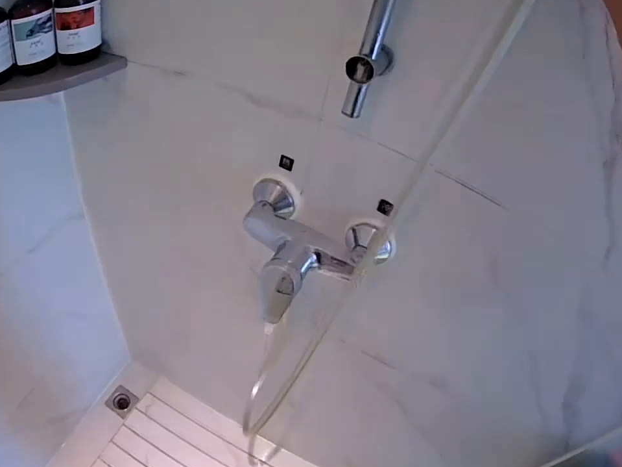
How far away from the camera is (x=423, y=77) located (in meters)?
0.370

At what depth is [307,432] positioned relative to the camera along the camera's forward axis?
3.588ft

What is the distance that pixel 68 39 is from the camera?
45.7 centimetres

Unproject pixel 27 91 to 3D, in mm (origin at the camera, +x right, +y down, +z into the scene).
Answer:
(-450, -249, 493)

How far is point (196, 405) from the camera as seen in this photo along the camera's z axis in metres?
1.290

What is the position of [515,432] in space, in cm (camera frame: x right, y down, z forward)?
(42.5, 38.7, 65.5)

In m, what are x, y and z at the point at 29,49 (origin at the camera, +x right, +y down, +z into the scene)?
(-0.405, -0.291, 0.431)

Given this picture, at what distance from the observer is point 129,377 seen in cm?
131.7

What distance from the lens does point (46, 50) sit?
1.475 feet

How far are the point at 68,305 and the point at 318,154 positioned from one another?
76.9cm

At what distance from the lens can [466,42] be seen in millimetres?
325

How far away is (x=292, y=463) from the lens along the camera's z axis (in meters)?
1.203

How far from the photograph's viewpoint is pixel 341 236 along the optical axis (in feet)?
1.858
